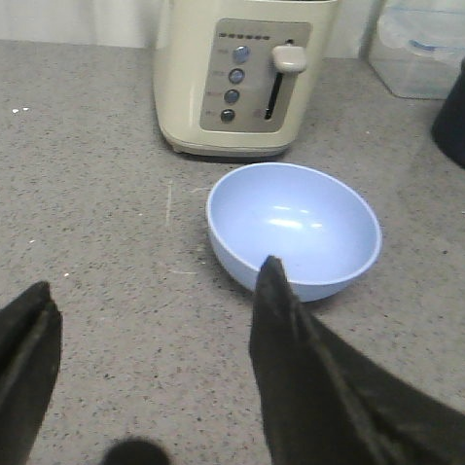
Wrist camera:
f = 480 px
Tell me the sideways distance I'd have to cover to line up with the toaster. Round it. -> 7cm right
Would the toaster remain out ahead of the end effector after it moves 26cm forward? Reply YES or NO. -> YES
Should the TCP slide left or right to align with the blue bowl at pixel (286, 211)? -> right
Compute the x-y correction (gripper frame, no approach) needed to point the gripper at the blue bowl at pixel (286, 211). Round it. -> 11cm right, then 8cm down
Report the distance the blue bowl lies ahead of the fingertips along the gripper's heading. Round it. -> 30cm
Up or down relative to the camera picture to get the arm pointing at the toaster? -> up
